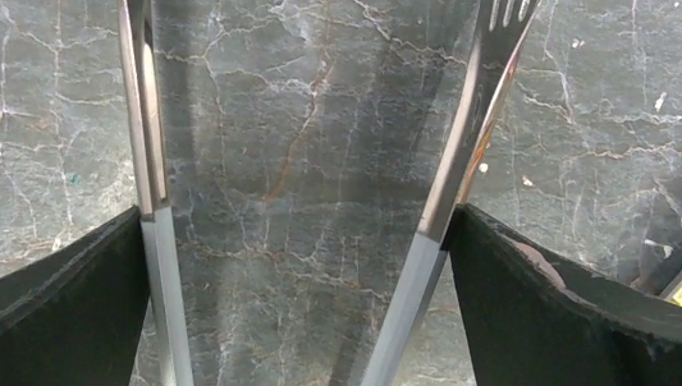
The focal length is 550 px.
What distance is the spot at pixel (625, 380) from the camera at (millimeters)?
~73 millimeters
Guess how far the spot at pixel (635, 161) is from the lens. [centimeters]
~16.6 centimeters
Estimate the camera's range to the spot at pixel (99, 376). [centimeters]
~11.0 centimeters
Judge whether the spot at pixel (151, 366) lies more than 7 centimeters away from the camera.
Yes
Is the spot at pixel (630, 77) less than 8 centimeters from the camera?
No
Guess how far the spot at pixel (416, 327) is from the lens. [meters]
~0.163 meters
